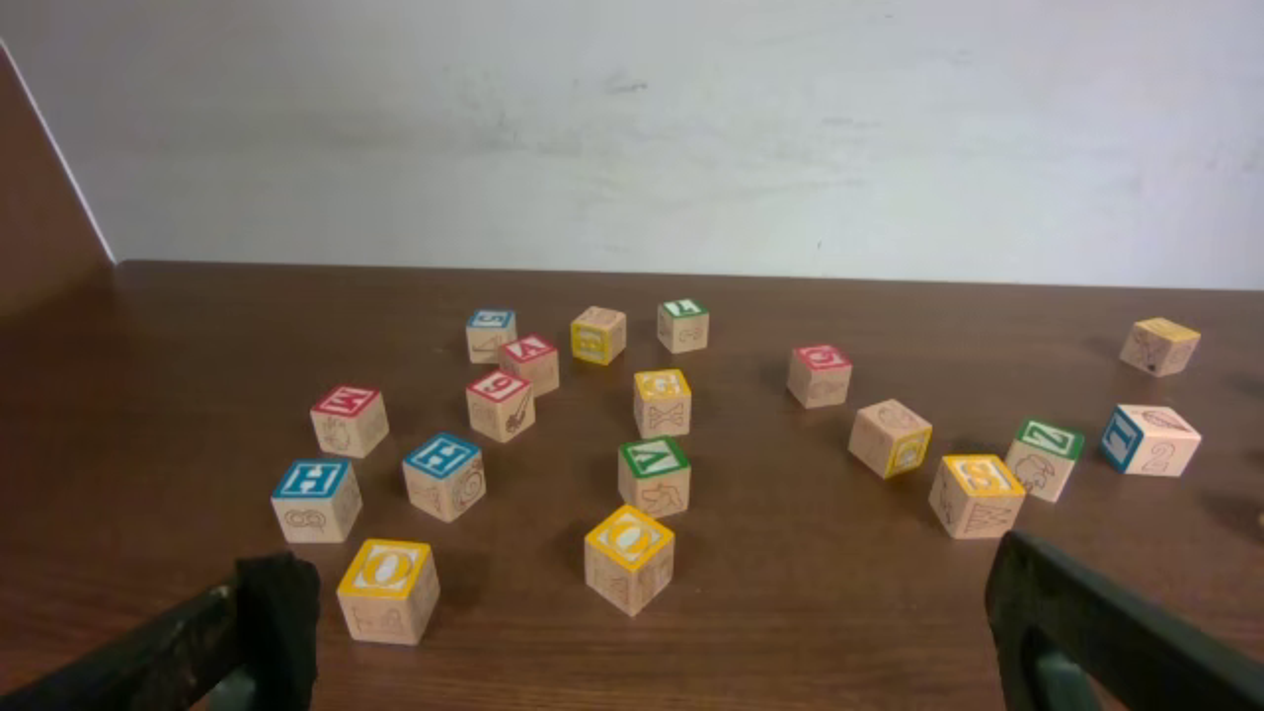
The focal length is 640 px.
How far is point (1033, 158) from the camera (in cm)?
56.7
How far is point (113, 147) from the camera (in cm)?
61.4
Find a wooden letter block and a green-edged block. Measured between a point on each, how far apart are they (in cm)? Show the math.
Wooden letter block: pixel (318, 502), depth ≈ 31.0 cm
Green-edged block: pixel (656, 457), depth ≈ 34.2 cm
Difference in the image plane ≈ 16.6 cm
Depth difference = 34.2 − 31.0 = 3.2 cm
Distance = √(difference in the image plane² + depth difference²) = √(16.6² + 3.2²) = 16.9 cm
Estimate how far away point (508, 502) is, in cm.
35.6
